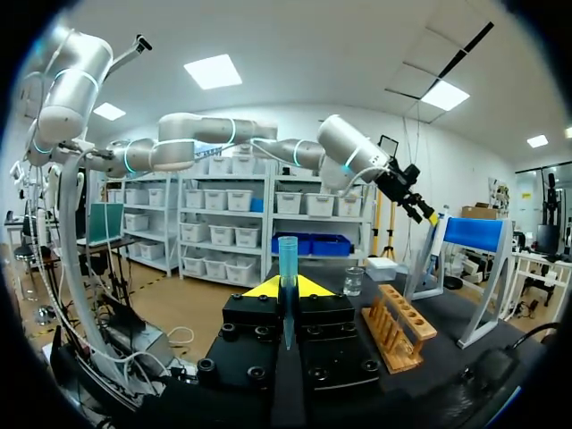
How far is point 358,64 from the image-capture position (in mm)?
1539

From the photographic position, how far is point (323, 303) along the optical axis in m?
0.084

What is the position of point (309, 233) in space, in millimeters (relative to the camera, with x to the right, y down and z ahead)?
(267, 332, 2515)

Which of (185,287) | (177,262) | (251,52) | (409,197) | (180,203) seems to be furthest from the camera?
(177,262)

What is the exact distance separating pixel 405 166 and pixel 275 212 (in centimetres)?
204.0

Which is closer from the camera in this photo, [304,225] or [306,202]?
[306,202]

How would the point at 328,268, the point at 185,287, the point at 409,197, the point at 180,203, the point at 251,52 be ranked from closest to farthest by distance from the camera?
the point at 409,197 → the point at 328,268 → the point at 251,52 → the point at 185,287 → the point at 180,203

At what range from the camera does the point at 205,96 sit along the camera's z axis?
2300mm

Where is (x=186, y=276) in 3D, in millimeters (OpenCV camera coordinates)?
(-1444, 945, 2230)

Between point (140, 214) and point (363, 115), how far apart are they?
3.911 meters

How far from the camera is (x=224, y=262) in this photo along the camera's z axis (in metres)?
2.087

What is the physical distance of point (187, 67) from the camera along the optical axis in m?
1.499

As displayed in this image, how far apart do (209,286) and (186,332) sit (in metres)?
0.973

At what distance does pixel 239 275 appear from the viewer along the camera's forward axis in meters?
2.027

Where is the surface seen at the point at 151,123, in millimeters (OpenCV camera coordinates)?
(-2794, -1721, 2761)

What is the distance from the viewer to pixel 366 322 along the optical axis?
0.373 metres

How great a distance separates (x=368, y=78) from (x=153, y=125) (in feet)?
12.497

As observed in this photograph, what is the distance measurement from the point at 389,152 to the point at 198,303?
2587mm

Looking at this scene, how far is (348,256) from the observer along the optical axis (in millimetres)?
1965

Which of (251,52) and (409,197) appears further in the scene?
(251,52)

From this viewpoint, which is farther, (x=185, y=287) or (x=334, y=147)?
(x=185, y=287)

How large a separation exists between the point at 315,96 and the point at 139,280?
3522 mm

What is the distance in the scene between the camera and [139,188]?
8.755ft
